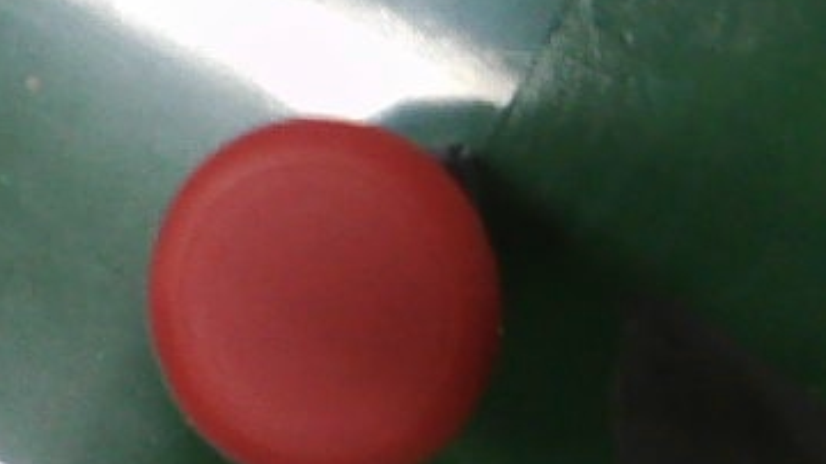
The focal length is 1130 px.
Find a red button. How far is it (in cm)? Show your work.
Position in the image: (324, 288)
Edge pixels: (150, 305), (499, 305)
Apparent size = 499 − 150 = 349 px
Real size ≈ 4.1 cm
Depth = focal length × real size ÷ apparent size = 1130 × 4.1 ÷ 349 = 13.3 cm
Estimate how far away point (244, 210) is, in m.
0.133
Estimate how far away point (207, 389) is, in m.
0.132
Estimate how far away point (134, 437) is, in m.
0.197
